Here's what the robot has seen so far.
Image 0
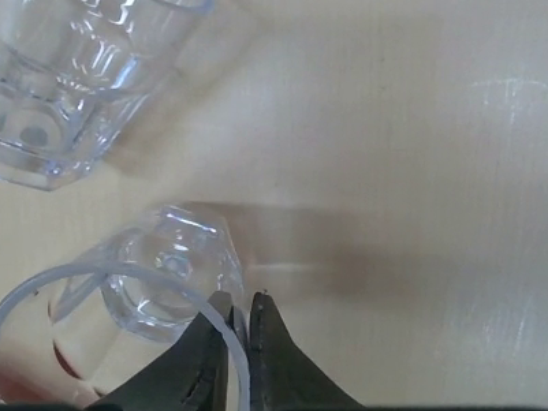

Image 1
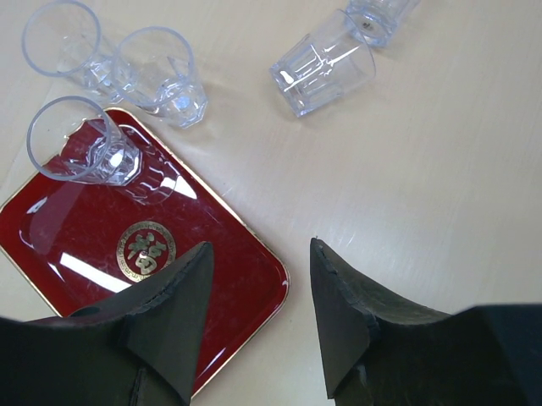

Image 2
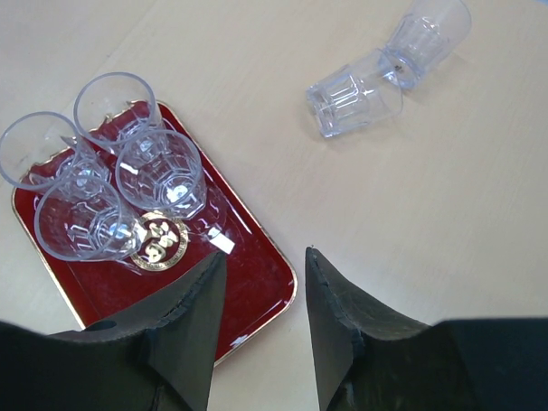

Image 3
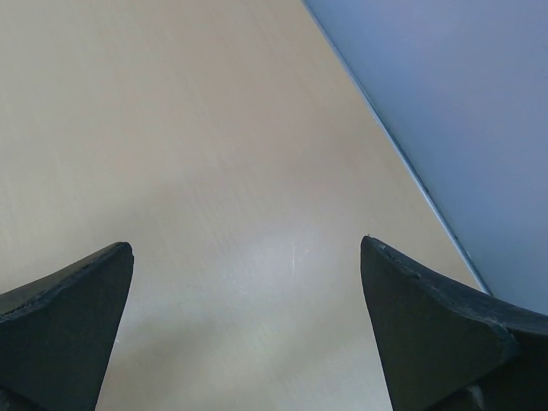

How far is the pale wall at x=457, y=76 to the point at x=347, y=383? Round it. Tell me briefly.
roughly 10 in
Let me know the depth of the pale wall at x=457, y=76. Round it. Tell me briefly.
About 12 in.
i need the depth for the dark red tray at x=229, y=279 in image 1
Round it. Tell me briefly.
Roughly 11 in.
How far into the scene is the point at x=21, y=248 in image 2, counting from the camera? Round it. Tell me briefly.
Roughly 13 in from the viewpoint.
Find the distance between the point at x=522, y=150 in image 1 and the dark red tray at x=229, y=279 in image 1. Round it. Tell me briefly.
Around 11 in.
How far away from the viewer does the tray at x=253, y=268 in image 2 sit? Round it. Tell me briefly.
Close to 12 in.
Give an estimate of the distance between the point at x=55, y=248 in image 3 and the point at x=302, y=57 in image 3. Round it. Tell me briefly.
Around 12 in.
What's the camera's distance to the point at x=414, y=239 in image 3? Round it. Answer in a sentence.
The camera is 14 in from the point at x=414, y=239 in image 3.
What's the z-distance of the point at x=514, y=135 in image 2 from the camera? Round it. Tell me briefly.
Roughly 14 in from the viewpoint.
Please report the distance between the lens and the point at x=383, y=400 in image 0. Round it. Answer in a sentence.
The point at x=383, y=400 in image 0 sits about 7 in away.
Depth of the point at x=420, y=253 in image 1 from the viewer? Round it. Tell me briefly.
Somewhere near 11 in.
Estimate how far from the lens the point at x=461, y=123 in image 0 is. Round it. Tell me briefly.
Approximately 6 in.
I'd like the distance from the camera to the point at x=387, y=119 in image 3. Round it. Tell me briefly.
Looks like 16 in.
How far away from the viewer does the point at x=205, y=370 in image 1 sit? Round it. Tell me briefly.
Estimated at 11 in.
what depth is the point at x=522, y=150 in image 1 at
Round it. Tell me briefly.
Close to 11 in.
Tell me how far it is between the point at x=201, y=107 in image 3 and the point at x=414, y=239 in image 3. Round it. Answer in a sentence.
They're about 9 in apart.
